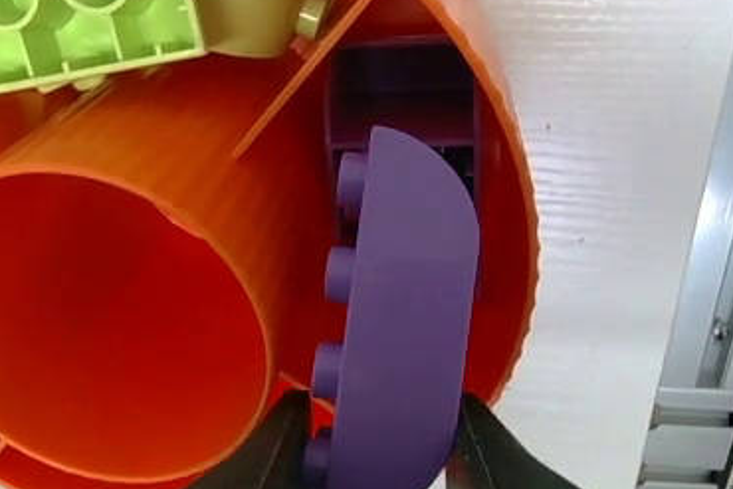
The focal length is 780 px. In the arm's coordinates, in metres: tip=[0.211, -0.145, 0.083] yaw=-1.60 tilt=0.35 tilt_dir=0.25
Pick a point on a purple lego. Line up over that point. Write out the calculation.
Purple lego: pixel (407, 278)
Going straight down, the gripper lands at: (378, 409)
Offset right in the picture ≈ 0.007 m
Offset up in the picture ≈ 0.036 m
Picture right, in the arm's axes = (cos(yaw), sin(yaw)) = (cos(-1.60), sin(-1.60)) = (-0.029, -1.000)
Picture up, in the arm's axes = (-sin(yaw), cos(yaw)) = (1.000, -0.029)
Move = offset right × picture right + offset up × picture up = 0.007 × (-0.029, -1.000) + 0.036 × (1.000, -0.029) = (0.036, -0.008) m
Goal = tip + move = (0.211, -0.145) + (0.036, -0.008) = (0.247, -0.153) m
Length of the move = √(0.036² + (-0.008)²) = 0.037 m
Lined up to begin with (within 0.02 m)? 0.037 ≥ 0.02, so no
